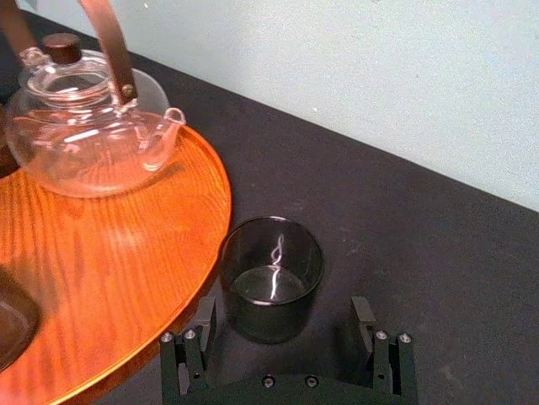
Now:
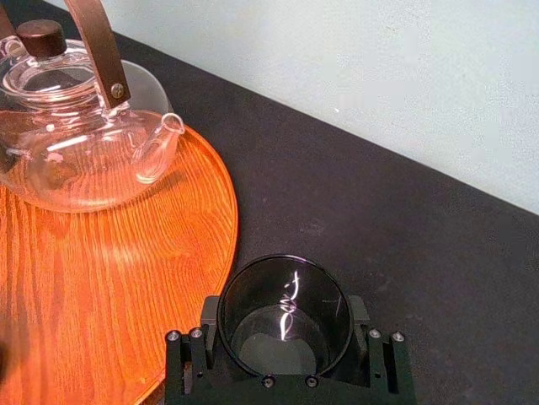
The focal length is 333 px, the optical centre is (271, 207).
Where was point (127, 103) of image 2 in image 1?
[135, 101]
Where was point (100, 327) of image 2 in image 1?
[117, 287]
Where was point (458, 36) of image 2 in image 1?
[409, 42]
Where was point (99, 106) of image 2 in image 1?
[110, 105]
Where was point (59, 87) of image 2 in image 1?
[76, 89]
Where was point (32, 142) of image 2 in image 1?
[52, 134]
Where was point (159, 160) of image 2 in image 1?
[162, 150]
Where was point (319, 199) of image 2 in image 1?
[300, 183]
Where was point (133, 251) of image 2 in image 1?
[141, 228]
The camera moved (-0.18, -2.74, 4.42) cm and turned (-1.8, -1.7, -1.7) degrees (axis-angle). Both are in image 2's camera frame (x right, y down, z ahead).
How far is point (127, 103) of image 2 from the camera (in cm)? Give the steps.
Same point in image 1: (135, 101)
Lens distortion: small
Without the rotation = (135, 101) rotated by (1.8, 1.7, 1.7) degrees = (148, 87)
Shift in x = 148 − 127 = 21 px
Pixels from centre = 148 − 271 = -123 px
Depth = (focal length × move right − pixels from centre × move ahead) ÷ shift = (333 × (-0.18) − (-123) × 4.42) ÷ 21 = (-59.94 − (-543.66)) ÷ 21 = 483.72 ÷ 21 = 23.0 cm
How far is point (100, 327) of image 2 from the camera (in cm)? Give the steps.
Same point in image 1: (117, 287)
Lens distortion: small
Without the rotation = (117, 287) rotated by (1.8, 1.7, 1.7) degrees = (128, 271)
Shift in y = 271 − 327 = -56 px
Pixels from centre = 271 − 207 = 64 px
Depth = (focal length × move down − pixels from centre × move ahead) ÷ shift = (333 × (-2.74) − 64 × 4.42) ÷ (-56) = (-912.42 − 282.88) ÷ (-56) = -1195.3 ÷ (-56) = 21.3 cm
